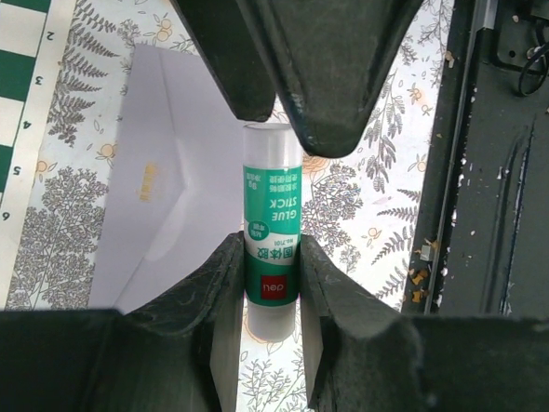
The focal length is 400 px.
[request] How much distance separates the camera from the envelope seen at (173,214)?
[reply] 32.7cm.
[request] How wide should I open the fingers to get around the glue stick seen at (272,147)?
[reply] 1.8cm.
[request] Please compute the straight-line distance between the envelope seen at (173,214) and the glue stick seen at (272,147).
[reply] 22.6cm.
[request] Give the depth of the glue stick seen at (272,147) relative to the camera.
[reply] 11.9cm.
